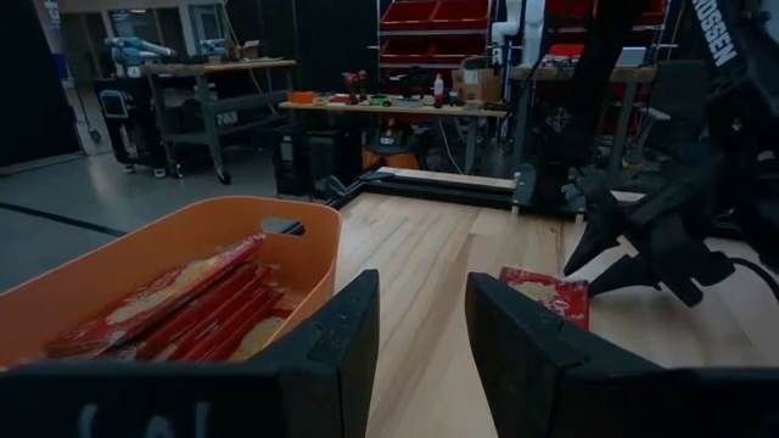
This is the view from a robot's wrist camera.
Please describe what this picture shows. The picture shows a robotic workspace with a wooden table, an orange container holding red packets, and a dark robotic gripper beside another red packet, with workbenches and shelving in the background.
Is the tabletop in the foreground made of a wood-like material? Yes, the tabletop has a light wood-grain surface.
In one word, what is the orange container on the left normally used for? Storage
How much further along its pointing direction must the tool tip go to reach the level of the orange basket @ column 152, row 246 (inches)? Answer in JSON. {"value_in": 10.4}
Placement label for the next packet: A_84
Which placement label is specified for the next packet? The label is A_84.
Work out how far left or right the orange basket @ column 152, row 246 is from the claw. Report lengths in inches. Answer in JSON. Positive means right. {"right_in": -9.9}
